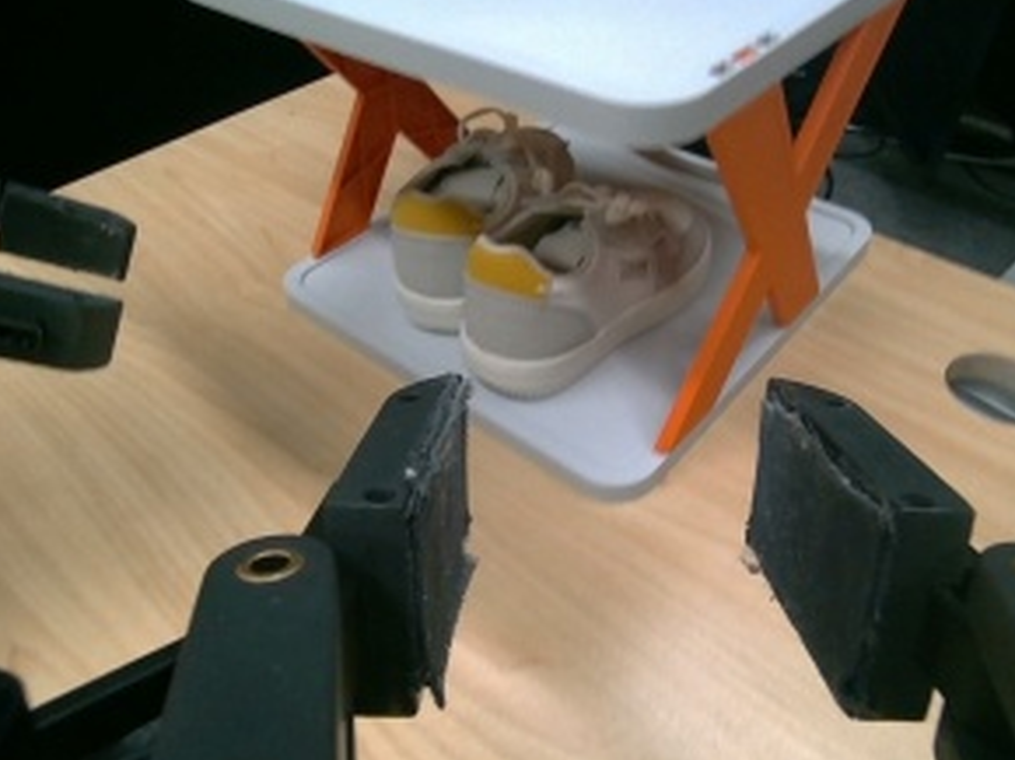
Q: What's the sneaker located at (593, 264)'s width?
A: 7.5 cm
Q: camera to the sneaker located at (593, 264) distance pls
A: 32.7 cm
